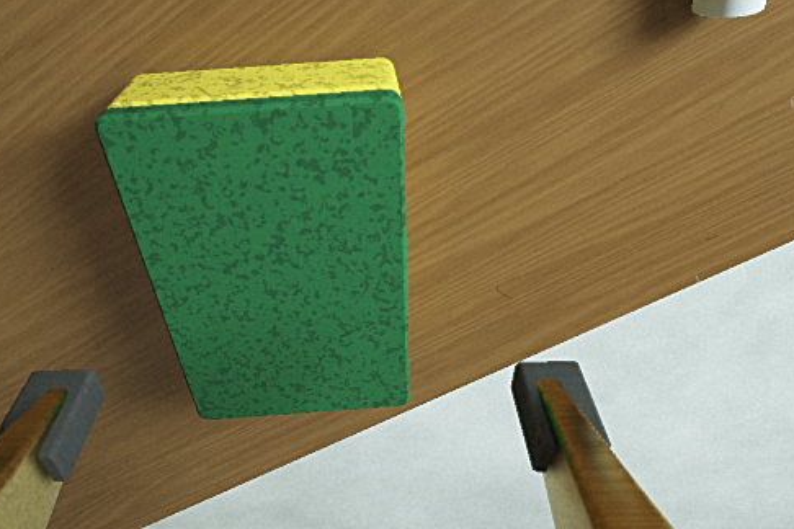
To grasp the sponge, the jaws have to slide left.
Seen from the wrist camera, the point at (686,340) is offset from the fingertips by 0.13 m to the right.
Only counting the approach direction, the sponge is forward of the fingertip plane by 0.04 m.
Only counting the approach direction, the point at (686,340) is forward of the fingertip plane by 0.08 m.
The gripper's remaining advance to be level with the point at (629,353) is 0.08 m.
